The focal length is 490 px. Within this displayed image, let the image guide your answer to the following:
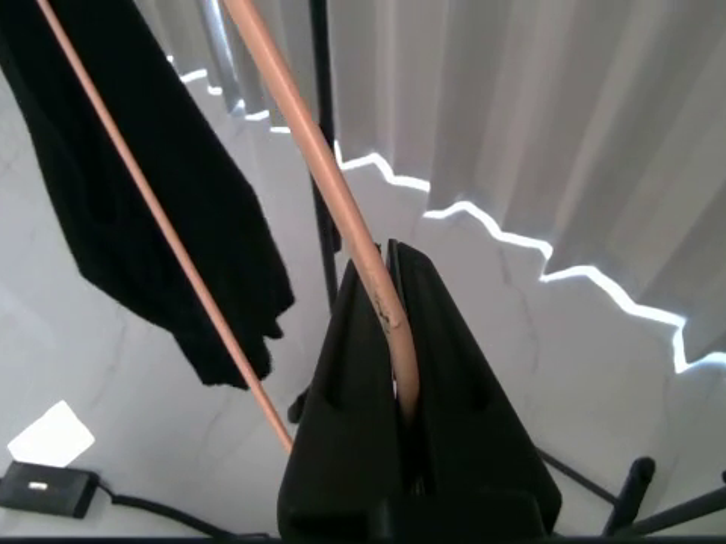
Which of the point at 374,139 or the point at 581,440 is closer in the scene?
the point at 581,440

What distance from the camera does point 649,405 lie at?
120.6 centimetres

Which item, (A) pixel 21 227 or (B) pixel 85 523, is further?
(A) pixel 21 227

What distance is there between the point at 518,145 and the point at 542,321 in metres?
0.472

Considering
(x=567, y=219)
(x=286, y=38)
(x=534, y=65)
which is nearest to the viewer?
(x=534, y=65)

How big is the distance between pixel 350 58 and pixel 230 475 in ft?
3.717

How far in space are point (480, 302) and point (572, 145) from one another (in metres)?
0.477

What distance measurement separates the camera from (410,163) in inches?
59.59

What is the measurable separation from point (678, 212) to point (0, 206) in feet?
6.730

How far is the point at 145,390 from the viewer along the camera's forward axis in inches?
49.68

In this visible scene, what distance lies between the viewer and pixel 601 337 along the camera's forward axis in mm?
1309

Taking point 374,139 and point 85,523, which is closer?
point 85,523

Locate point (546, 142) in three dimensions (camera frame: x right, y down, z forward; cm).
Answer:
(42.7, -30.3, 115.9)

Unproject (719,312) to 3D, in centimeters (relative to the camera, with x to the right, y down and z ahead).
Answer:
(82.1, 9.3, 115.3)

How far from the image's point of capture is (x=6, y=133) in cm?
186.6

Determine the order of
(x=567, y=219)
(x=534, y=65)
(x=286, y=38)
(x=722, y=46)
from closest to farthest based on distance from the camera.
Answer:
(x=722, y=46) → (x=534, y=65) → (x=567, y=219) → (x=286, y=38)

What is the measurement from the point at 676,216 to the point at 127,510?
1.376m

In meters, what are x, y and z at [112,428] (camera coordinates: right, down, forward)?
(-0.628, 0.392, 1.195)

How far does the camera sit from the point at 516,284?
1.409m

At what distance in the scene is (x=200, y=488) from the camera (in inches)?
43.83

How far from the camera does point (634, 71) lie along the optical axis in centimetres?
92.5

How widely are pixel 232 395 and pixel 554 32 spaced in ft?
3.646

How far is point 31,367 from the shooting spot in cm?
129.6
